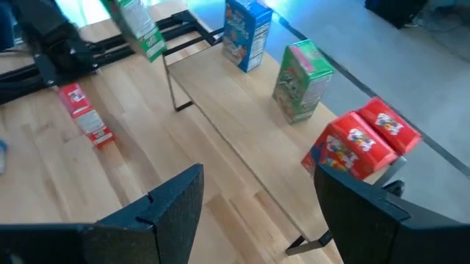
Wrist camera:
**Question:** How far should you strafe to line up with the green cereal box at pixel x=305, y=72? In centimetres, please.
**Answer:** 8.0 right

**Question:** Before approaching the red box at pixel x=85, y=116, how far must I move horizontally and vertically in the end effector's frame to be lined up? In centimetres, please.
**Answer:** 29.6 left, 7.0 down

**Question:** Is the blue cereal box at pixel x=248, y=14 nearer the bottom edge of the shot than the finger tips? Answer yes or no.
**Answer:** no

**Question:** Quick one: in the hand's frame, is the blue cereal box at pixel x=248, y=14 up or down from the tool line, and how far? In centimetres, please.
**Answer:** 10.1 up

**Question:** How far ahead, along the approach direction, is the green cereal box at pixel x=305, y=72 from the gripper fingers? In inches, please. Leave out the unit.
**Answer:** 9.5

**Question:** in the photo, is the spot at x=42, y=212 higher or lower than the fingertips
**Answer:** lower

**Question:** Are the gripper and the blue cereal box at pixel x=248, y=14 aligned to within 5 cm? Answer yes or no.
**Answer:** no

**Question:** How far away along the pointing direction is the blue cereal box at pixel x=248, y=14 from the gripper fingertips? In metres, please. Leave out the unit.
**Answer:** 0.331

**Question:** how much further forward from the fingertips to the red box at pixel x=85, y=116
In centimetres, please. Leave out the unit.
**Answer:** 32.1

